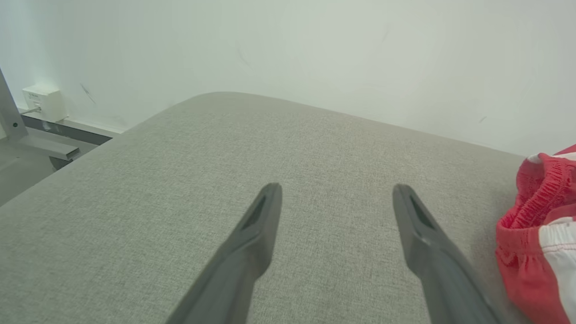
Edge to edge, how wide is the small white box located at x=43, y=97? Tell me briefly.
About 0.097 metres.
